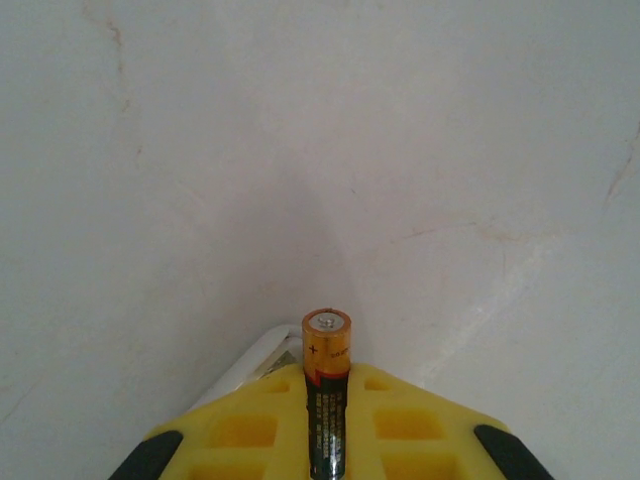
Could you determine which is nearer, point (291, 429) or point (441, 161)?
point (291, 429)

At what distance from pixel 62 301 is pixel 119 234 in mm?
23

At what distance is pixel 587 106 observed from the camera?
0.120 m

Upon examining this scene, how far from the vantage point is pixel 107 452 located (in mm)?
107

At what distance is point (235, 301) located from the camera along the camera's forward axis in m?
0.110

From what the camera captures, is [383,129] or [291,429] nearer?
[291,429]

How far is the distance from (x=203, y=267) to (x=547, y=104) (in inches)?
4.43

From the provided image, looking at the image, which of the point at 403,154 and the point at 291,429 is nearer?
the point at 291,429

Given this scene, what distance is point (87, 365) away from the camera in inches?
4.15

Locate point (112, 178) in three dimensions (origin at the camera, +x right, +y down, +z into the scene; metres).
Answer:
(-0.055, -0.016, 0.105)

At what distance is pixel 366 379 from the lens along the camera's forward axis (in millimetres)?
83

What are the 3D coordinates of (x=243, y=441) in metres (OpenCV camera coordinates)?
(-0.014, 0.036, 0.072)

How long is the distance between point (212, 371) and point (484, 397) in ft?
0.265

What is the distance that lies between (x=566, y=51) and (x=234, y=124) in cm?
10.2

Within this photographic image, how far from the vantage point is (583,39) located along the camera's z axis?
0.120 m

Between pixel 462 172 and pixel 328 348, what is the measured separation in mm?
68

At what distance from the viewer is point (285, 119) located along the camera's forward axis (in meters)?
0.110

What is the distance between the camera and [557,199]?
0.395ft

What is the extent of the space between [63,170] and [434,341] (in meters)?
0.113

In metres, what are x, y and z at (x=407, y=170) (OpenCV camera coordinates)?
(0.025, -0.020, 0.114)

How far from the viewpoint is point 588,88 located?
12.0 cm
